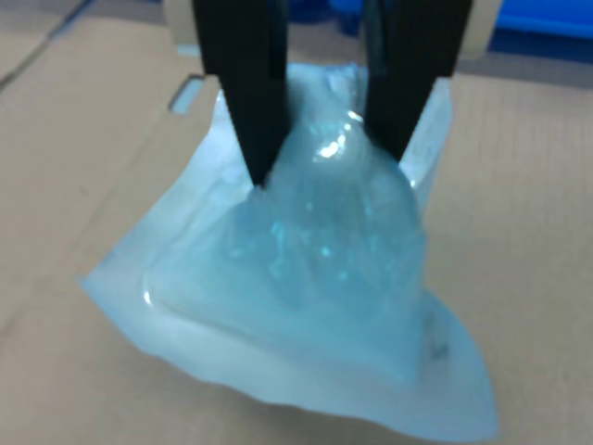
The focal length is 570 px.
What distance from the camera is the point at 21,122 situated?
244mm

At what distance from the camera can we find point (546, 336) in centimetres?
17.4

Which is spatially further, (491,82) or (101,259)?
(491,82)

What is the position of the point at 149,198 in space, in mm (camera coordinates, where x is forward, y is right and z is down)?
(215, -56, -8)

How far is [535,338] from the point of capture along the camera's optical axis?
0.174m

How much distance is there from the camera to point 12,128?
242 millimetres

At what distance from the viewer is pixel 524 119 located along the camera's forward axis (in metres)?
0.239

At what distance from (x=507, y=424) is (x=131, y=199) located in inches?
5.78

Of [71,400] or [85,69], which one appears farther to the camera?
[85,69]

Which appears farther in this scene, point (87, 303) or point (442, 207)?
point (442, 207)

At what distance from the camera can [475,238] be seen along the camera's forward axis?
0.652 feet

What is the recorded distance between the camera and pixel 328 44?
10.95 inches

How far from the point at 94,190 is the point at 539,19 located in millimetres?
199

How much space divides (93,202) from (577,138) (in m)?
0.190

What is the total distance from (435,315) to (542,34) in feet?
0.546

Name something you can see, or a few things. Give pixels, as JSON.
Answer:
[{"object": "cotton packet", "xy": [315, 297]}]

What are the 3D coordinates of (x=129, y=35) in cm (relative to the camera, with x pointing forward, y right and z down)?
(28.5, -8.4, -9.2)

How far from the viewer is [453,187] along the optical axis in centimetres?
21.4
